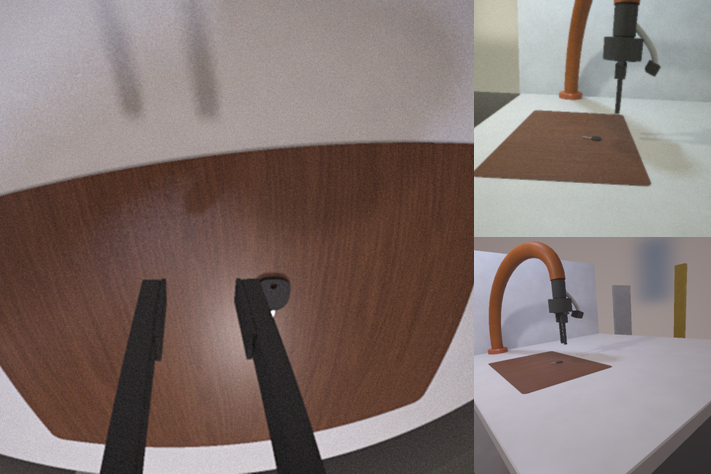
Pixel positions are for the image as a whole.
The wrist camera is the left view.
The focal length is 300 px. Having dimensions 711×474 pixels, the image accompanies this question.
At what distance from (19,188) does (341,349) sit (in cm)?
23.6

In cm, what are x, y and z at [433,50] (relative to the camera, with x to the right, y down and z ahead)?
(12.1, -10.5, 12.6)

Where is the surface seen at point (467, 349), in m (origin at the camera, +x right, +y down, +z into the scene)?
(0.252, 0.116, 0.240)

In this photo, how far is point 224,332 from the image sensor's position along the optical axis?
182 millimetres

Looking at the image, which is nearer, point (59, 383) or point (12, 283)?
point (12, 283)

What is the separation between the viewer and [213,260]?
0.526 ft

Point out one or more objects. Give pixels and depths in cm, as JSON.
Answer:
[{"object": "key", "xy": [276, 291], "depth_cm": 17.0}]

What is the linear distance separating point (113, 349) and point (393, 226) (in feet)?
0.642

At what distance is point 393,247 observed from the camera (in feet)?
0.562

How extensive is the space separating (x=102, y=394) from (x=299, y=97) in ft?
0.814

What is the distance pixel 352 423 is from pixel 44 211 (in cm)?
33.0

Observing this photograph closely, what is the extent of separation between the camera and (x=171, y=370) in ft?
0.632

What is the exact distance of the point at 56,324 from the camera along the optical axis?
0.552 ft

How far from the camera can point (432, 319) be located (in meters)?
0.205

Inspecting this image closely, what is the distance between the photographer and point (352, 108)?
13.7 centimetres

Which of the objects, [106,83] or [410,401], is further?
[410,401]

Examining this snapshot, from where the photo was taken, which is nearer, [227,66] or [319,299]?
[227,66]

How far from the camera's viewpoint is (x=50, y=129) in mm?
122
